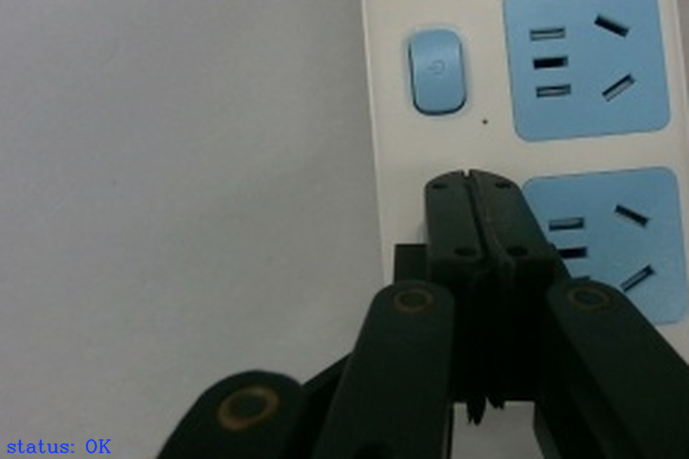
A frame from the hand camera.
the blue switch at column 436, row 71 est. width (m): 0.011
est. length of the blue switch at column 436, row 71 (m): 0.018
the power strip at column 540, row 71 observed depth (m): 0.117
